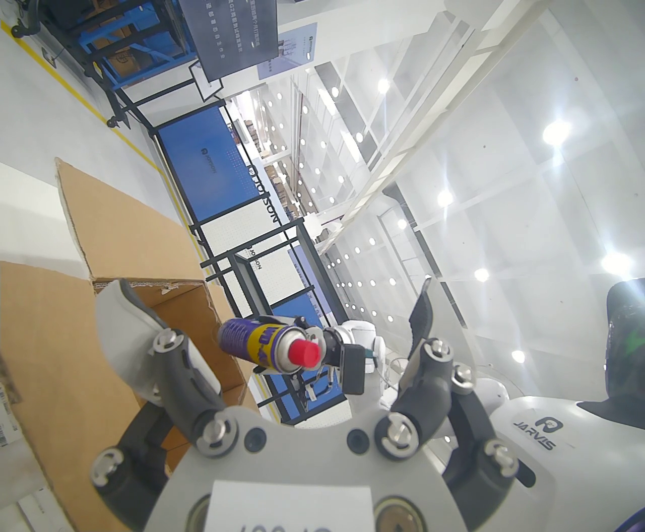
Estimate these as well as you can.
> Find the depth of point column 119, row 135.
2.26 m
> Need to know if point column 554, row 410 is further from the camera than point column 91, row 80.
No
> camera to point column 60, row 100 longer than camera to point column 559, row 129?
No
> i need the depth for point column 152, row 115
3.05 m
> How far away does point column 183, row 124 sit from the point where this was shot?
3.29 m
